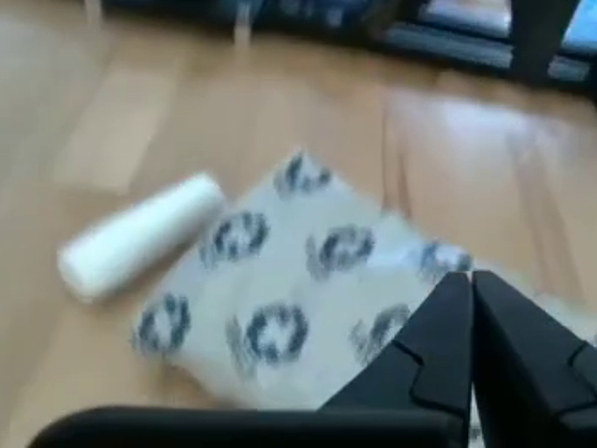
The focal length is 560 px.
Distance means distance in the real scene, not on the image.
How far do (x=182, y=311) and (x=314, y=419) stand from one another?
219mm

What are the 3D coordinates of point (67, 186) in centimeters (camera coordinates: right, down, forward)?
(-12.1, -2.1, 32.3)

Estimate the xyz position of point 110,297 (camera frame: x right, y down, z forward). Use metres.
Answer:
(-0.085, 0.034, 0.279)

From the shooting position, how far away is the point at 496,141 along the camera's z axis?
0.404 m

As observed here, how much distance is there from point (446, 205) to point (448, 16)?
0.226m

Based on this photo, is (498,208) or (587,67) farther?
(587,67)

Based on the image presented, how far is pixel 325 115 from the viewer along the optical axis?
1.305 ft

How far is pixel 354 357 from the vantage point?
0.232 metres

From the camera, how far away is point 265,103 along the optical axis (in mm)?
398

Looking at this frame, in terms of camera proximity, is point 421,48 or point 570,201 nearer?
point 570,201

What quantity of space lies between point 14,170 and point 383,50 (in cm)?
28.2

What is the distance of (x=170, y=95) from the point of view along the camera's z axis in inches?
15.38

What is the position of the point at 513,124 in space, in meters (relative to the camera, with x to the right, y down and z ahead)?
(0.173, -0.080, 0.424)

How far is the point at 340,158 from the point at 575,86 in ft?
0.824

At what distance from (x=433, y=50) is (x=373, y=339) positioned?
30.2 cm

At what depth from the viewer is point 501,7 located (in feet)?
1.729

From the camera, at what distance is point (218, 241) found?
0.269 metres

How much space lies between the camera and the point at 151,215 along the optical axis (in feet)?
0.937

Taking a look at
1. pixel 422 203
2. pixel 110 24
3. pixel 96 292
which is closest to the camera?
pixel 96 292

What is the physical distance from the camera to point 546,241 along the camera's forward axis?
0.339 metres

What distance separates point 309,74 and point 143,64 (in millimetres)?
118

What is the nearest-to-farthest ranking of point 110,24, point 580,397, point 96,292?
point 580,397 < point 96,292 < point 110,24

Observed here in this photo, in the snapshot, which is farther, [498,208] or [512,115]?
[512,115]
